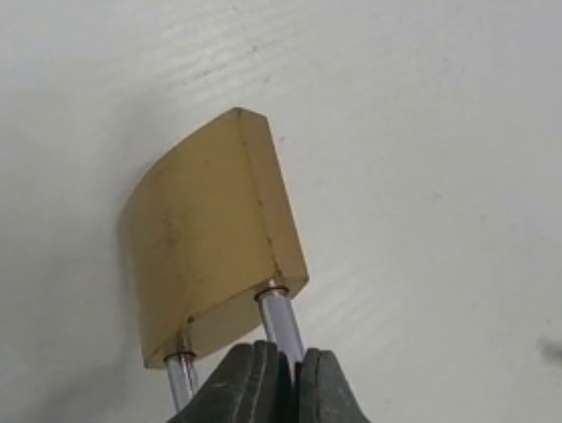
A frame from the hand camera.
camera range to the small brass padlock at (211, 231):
160mm
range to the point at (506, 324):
263mm
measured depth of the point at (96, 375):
189mm
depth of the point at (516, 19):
285mm
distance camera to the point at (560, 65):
295mm
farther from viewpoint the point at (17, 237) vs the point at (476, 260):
The point at (476, 260)
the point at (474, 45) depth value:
271mm
